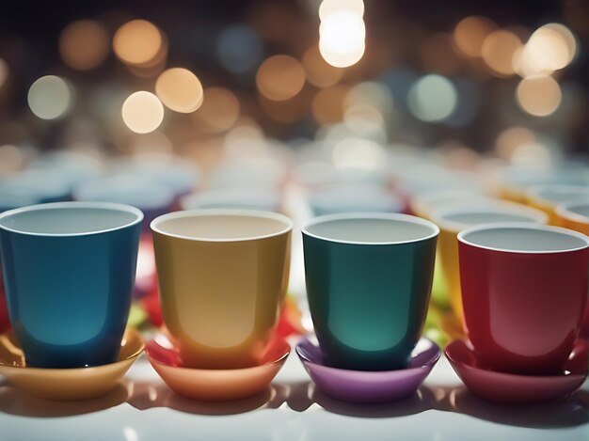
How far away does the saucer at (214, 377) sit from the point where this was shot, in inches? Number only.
23.8
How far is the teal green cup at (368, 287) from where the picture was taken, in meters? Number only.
0.602
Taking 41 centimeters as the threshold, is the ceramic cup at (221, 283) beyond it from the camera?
Yes.
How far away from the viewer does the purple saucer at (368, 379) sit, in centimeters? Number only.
60.3
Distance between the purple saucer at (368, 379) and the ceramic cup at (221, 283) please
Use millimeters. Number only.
102
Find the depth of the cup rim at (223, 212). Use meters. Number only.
0.684
